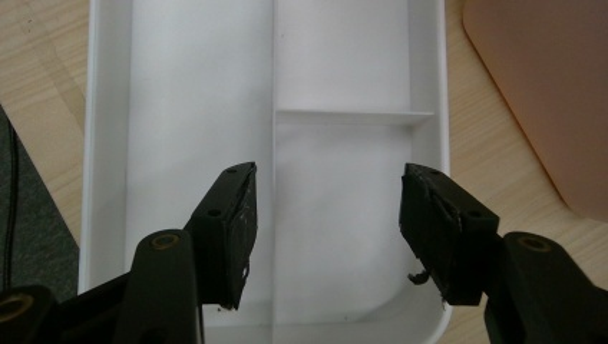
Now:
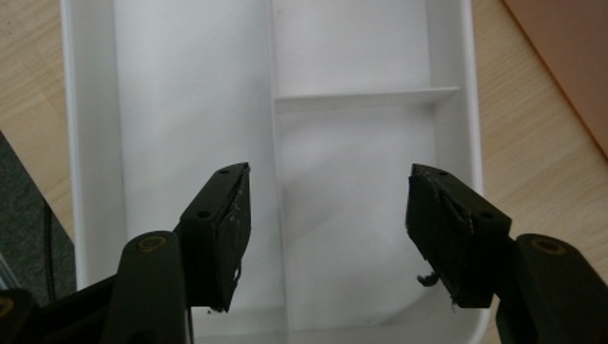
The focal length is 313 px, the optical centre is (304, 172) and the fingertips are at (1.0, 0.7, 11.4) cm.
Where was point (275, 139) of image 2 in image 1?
[274, 147]
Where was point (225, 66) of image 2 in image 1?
[231, 78]
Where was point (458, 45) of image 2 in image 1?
[434, 77]
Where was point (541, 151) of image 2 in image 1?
[500, 173]
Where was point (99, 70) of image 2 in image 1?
[115, 72]
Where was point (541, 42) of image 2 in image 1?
[501, 81]
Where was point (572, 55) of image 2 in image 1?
[525, 94]
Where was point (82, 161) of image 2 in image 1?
[95, 153]
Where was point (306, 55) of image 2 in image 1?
[304, 74]
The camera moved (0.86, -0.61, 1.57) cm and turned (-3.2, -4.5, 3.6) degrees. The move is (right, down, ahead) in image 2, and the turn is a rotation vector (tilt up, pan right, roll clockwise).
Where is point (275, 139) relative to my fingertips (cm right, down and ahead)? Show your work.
In image 1: (274, 147)
Lens distortion: small
With the camera's turn undone = (274, 147) rotated by (3.2, 4.5, -3.6) degrees = (297, 131)
Parallax in x = 297 - 275 = 22 px
Pixels from centre = 297 - 304 = -7 px
Depth = (focal length · move right - pixels from centre · move ahead) / parallax = (313 · 0.86 - (-7) · 1.57) / 22 = (269.18 - (-10.99)) / 22 = 280.17 / 22 = 12.7 cm
Right of the camera = (x - centre x) · depth / focal length = (275 - 304) · 12.7 / 313 = -1.2 cm
Down from the camera = (y - centre y) · depth / focal length = (139 - 172) · 12.7 / 313 = -1.3 cm
From the fingertips = (right, down, depth) - fingertips = (-1.2, -1.3, 12.7) - (1.0, 0.7, 11.4) = (-2.2, -2.0, 1.3) cm
Between the fingers? no
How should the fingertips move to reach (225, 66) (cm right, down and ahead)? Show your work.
In image 1: (231, 78)
Lens distortion: small
With the camera's turn undone = (231, 78) rotated by (3.2, 4.5, -3.6) degrees = (249, 64)
Parallax in x = 249 - 225 = 24 px
Pixels from centre = 249 - 304 = -55 px
Depth = (focal length · move right - pixels from centre · move ahead) / parallax = (313 · 0.86 - (-55) · 1.57) / 24 = (269.18 - (-86.35)) / 24 = 355.53 / 24 = 14.8 cm
Right of the camera = (x - centre x) · depth / focal length = (225 - 304) · 14.8 / 313 = -3.7 cm
Down from the camera = (y - centre y) · depth / focal length = (66 - 172) · 14.8 / 313 = -5.0 cm
From the fingertips = (right, down, depth) - fingertips = (-3.7, -5.0, 14.8) - (1.0, 0.7, 11.4) = (-4.7, -5.7, 3.4) cm
Between the fingers? no
